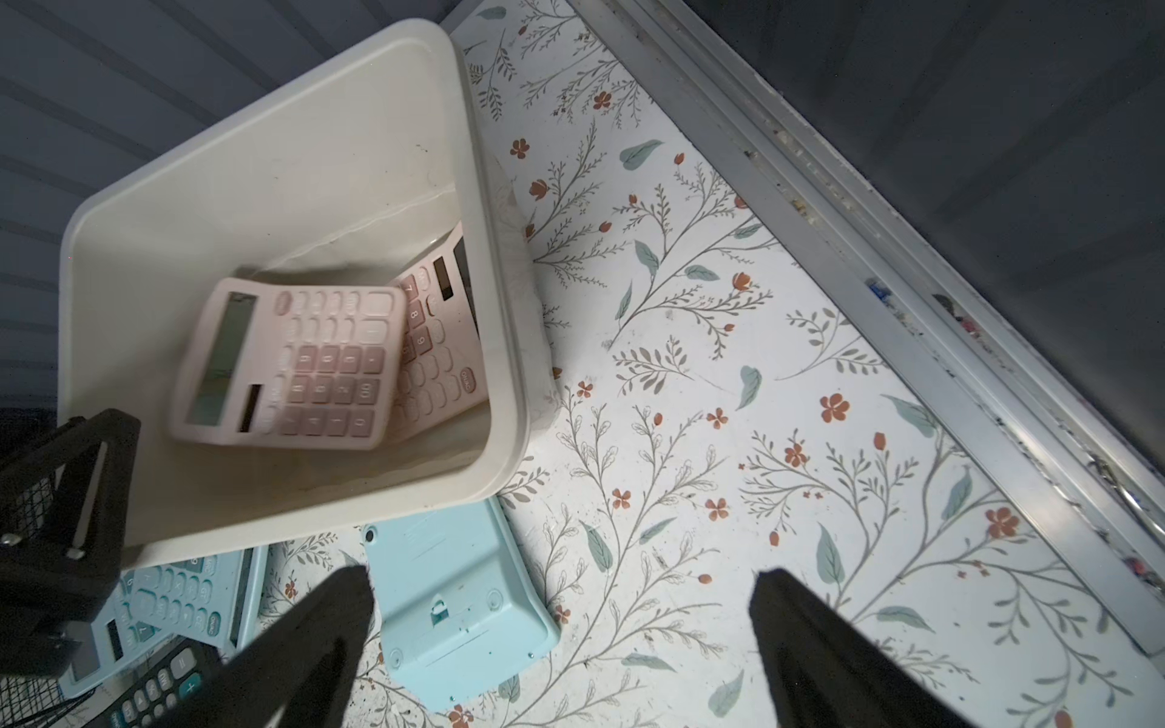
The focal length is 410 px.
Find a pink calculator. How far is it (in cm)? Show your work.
Location: (289, 370)
Edge pixels: (184, 359), (398, 370)
Size in the image = sqrt((398 - 184)^2 + (370 - 359)^2) = 214 px
True size ≈ 15.4 cm
Depth = focal length * true size / size in the image = 410 * 15.4 / 214 = 29.5 cm
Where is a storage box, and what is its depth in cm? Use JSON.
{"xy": [321, 185], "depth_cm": 27.5}
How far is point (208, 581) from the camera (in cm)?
35.6
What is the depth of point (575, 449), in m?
0.304
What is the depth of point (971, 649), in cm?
22.6
